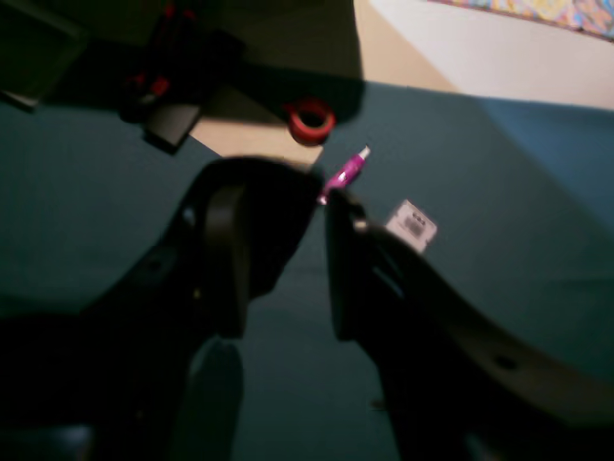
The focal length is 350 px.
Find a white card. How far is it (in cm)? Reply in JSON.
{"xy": [410, 225], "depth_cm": 37.0}
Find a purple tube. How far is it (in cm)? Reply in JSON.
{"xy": [345, 177], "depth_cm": 37.4}
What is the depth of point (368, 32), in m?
0.46
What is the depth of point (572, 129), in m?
0.48
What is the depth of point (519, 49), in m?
0.51
